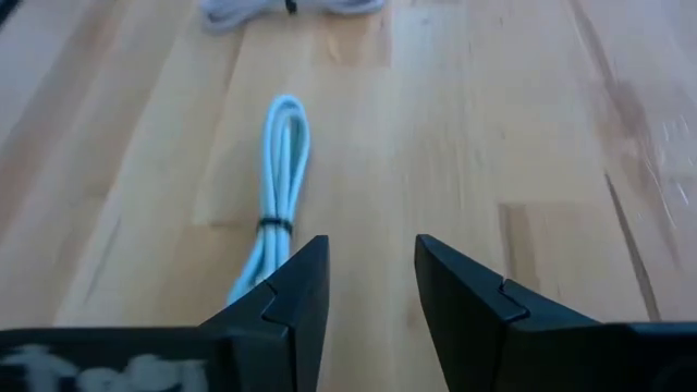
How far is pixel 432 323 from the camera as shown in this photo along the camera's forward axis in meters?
0.100

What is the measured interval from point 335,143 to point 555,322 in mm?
122

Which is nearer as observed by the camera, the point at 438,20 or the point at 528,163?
the point at 528,163

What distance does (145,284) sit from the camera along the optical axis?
0.472 ft

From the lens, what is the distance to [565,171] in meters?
0.145

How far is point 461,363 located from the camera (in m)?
0.082

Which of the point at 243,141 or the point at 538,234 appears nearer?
the point at 538,234

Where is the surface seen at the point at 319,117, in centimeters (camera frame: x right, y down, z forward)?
(-1.3, -3.8, 17.5)

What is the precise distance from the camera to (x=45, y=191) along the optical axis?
0.174m

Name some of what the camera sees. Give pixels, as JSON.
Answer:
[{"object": "light-blue bundled cable", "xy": [277, 173]}]

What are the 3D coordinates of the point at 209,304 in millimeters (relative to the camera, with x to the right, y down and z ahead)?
(-53, 42, 137)

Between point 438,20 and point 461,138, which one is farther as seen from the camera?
point 438,20

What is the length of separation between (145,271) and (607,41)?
241 mm

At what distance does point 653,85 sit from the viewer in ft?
0.523

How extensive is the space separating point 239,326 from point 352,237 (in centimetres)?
8.7

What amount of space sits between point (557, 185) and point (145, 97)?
0.694 feet

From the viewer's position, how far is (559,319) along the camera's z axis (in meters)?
0.061

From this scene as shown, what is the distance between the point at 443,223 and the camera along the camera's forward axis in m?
0.141
